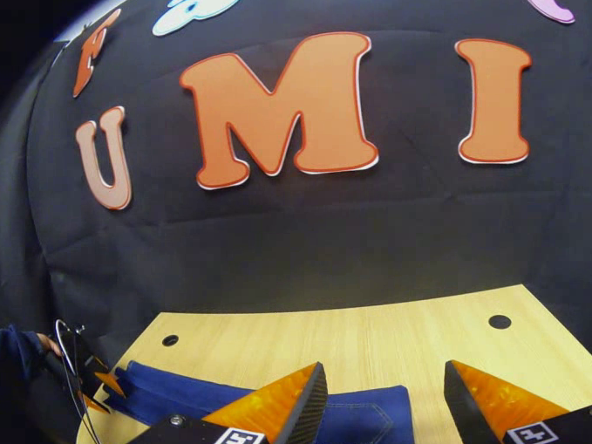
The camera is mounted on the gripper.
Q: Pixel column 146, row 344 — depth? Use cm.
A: Depth: 62.2 cm.
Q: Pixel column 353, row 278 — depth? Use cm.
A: Depth: 60.6 cm.
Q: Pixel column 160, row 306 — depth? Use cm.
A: Depth: 72.6 cm.
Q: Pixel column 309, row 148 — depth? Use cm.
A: Depth: 51.1 cm.
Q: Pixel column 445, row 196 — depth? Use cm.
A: Depth: 49.7 cm.
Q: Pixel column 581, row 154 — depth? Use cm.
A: Depth: 36.9 cm.
